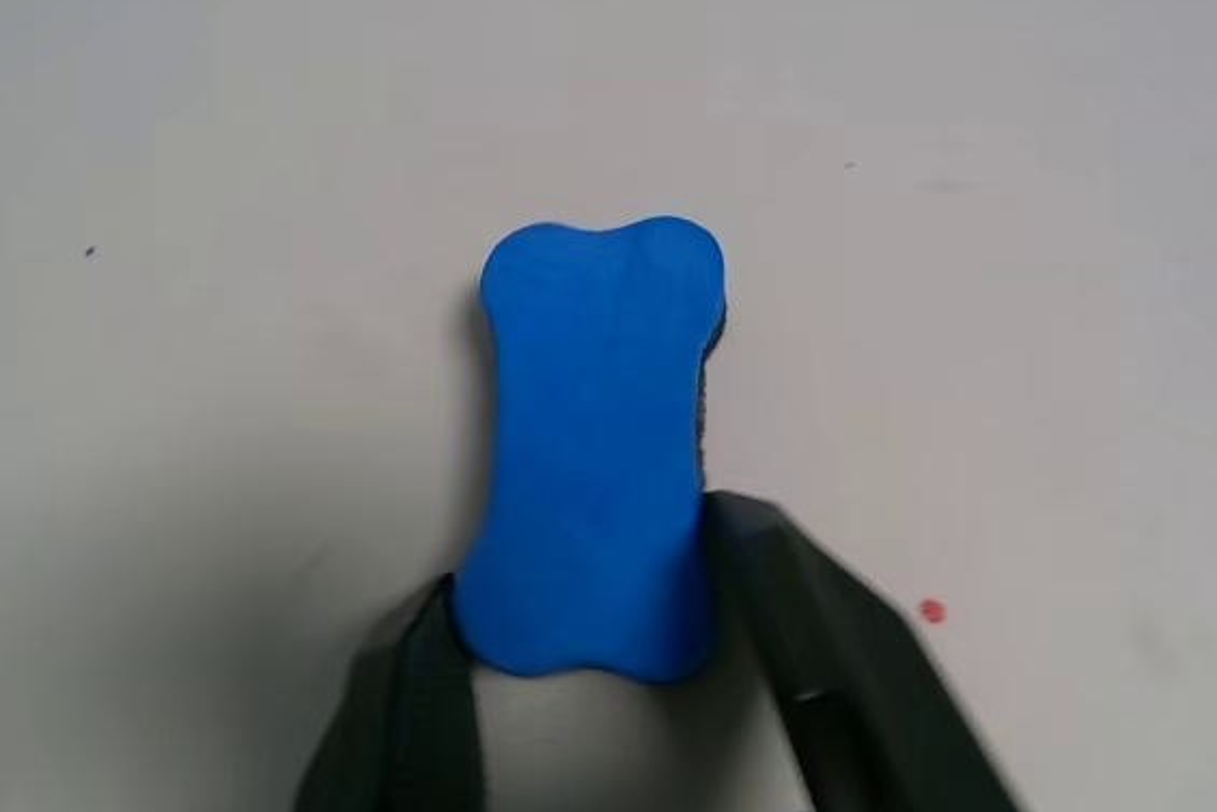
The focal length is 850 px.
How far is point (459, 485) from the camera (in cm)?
15.8
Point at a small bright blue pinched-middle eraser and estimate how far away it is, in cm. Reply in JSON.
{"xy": [597, 453], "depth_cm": 13.3}
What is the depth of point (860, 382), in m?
0.159
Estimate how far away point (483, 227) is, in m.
0.169
